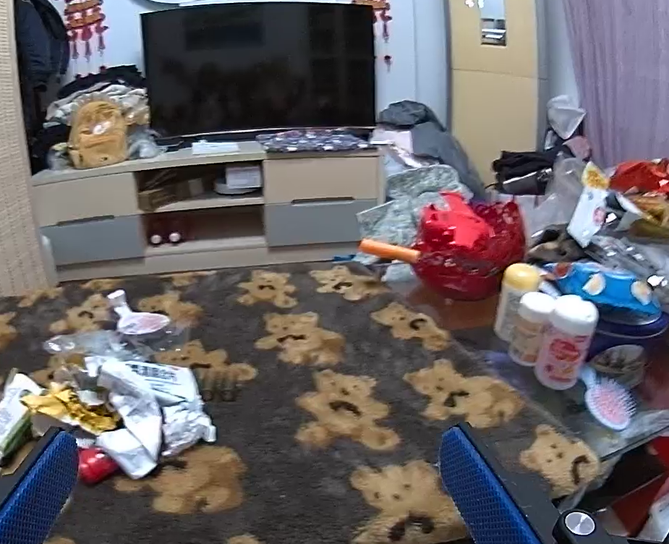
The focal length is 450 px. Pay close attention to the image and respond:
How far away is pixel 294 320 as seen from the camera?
610 mm

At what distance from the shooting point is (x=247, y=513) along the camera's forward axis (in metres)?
0.317

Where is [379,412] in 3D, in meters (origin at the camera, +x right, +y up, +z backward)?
(0.049, -0.142, -0.441)

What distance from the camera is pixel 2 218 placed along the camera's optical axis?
976 mm

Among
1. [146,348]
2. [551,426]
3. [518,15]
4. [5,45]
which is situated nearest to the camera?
[551,426]

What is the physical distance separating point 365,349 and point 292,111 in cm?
167.6

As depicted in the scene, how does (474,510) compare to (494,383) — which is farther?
(494,383)

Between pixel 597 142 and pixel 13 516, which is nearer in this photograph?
pixel 13 516

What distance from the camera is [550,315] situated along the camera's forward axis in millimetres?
488

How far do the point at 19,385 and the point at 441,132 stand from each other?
6.705 feet

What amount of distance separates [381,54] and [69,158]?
1.585m

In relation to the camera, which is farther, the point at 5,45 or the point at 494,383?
the point at 5,45

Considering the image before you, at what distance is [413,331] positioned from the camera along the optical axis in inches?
23.34

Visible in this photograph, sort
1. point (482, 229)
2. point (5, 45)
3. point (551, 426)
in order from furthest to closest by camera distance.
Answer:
point (5, 45) > point (482, 229) > point (551, 426)

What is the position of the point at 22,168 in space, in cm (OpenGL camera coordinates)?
(-90.5, 33.3, -106.0)

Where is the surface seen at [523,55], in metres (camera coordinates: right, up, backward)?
(0.884, 0.971, -1.716)

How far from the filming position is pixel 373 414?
0.438m

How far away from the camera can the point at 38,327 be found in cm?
56.3

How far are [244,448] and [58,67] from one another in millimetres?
2063

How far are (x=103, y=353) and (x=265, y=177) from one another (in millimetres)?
1358

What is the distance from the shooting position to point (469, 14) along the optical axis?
1.755 m

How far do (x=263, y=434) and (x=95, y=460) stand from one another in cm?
16.3

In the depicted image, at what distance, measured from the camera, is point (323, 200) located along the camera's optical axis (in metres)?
1.788
